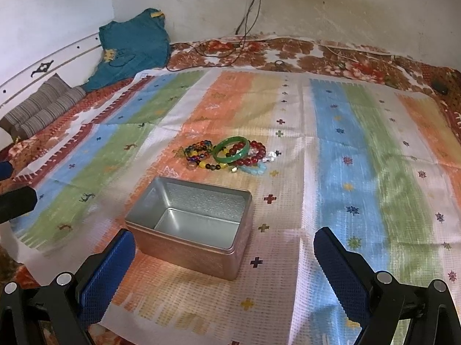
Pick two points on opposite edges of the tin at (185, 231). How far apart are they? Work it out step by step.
Physical size: about 11.2 cm
Edges: (176, 265), (200, 183)
Apparent size = sqrt((200 - 176)^2 + (265 - 183)^2) = 85 px
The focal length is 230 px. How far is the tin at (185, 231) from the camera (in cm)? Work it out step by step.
Depth = focal length * physical size / apparent size = 230 * 11.2 / 85 = 30.3 cm
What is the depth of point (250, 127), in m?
0.495
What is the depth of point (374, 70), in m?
0.718
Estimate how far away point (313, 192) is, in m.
0.347
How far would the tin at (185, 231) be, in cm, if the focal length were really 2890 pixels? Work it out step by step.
Depth = focal length * physical size / apparent size = 2890 * 11.2 / 85 = 380.8 cm
